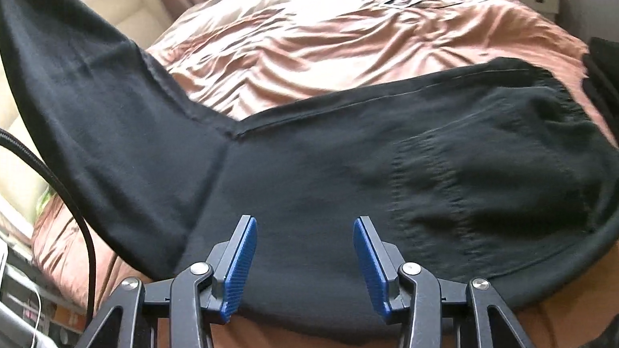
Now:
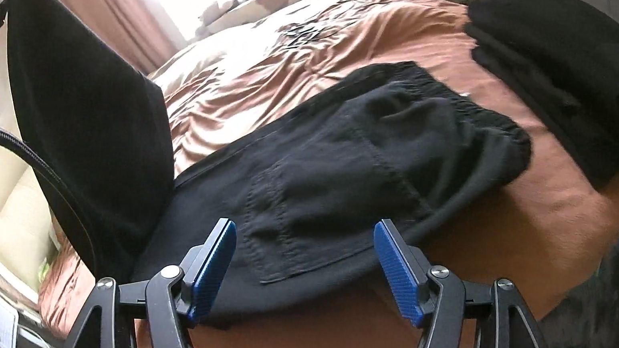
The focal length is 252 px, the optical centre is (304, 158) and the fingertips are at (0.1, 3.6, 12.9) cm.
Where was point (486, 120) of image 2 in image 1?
out of view
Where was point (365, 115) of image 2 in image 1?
[531, 111]
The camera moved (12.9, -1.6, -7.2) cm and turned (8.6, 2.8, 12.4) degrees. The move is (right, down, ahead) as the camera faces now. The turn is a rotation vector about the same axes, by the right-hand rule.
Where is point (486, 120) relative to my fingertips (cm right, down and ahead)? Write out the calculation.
In image 1: out of view, so can't triangulate
Depth by eye ≈ 16.0 cm
Right of the camera ≈ 14.5 cm
Down from the camera ≈ -3.0 cm
Offset = (right, down, depth) - fingertips = (14.5, -3.0, 16.0) - (0.1, 3.6, 12.9) = (14.4, -6.6, 3.1) cm
Between the fingers? no
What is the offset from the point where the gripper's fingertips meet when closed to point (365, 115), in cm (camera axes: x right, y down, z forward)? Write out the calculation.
In image 1: (531, 111)
Lens distortion: too large to triangulate
Depth by eye ≈ 24.0 cm
Right of the camera ≈ 6.0 cm
Down from the camera ≈ -4.2 cm
Offset = (right, down, depth) - fingertips = (6.0, -4.2, 24.0) - (0.1, 3.6, 12.9) = (5.9, -7.8, 11.1) cm
Between the fingers? no
